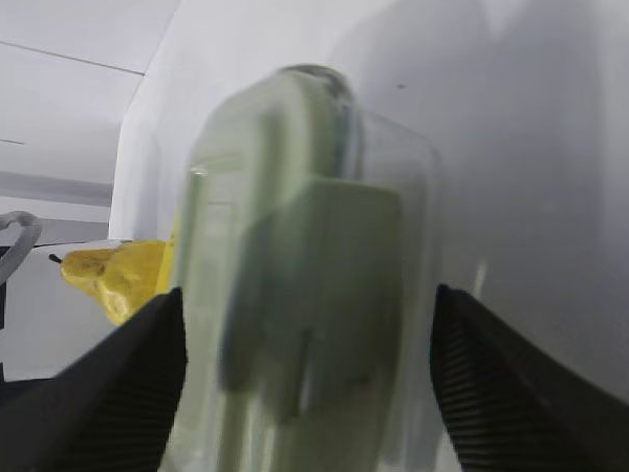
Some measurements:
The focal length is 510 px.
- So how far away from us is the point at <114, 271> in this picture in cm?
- 37 centimetres
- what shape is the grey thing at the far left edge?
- It's curved, like a hook or part of a loop.
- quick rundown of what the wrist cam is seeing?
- A pale green, blocky item is in the middle of the view, with a dark gripper finger on either side of it at the bottom. Something yellow is partly visible behind it on the left, along with a grey curved piece at the left edge. The surface around them is plain and whitish.
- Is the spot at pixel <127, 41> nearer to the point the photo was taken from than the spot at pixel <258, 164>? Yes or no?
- no
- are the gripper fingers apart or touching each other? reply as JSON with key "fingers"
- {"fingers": "apart"}
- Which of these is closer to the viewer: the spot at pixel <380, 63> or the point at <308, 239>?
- the point at <308, 239>
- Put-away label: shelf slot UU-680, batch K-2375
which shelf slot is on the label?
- Slot UU-680
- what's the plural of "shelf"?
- The plural of "shelf" is "shelves".
